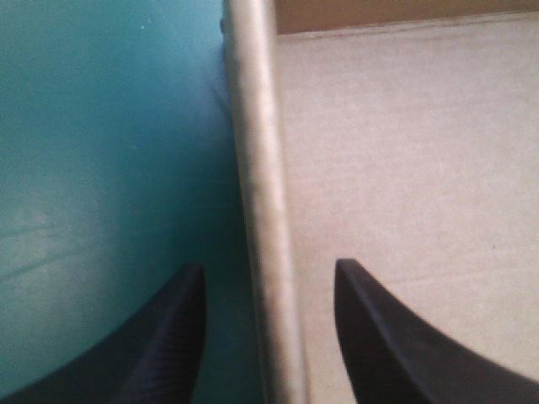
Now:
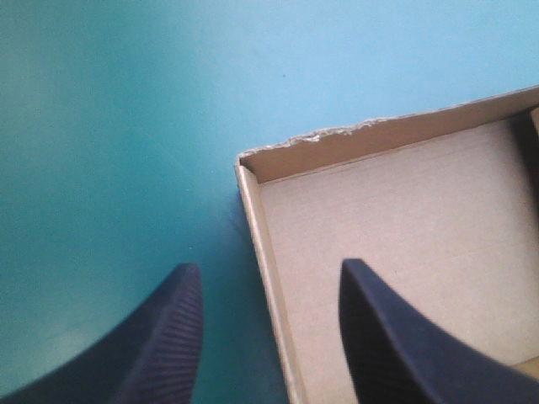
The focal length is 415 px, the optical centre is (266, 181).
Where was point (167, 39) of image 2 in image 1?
out of view
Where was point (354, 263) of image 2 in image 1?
on the gripper
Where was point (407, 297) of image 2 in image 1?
[502, 286]
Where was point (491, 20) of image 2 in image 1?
out of view
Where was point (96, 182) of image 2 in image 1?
out of view
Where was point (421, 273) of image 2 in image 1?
[538, 248]
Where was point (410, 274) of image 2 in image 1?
[518, 249]
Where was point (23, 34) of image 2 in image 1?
out of view
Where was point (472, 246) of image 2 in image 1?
out of view
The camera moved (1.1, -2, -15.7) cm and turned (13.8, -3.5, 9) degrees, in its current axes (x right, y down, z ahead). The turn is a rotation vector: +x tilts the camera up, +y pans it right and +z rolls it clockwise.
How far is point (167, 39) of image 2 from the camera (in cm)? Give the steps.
Match in image 1: out of view, so can't triangulate
Depth by eye ≈ 33.8 cm
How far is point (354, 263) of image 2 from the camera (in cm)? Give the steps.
Match in image 1: it moves with the camera, so can't triangulate
Depth by eye ≈ 11.2 cm
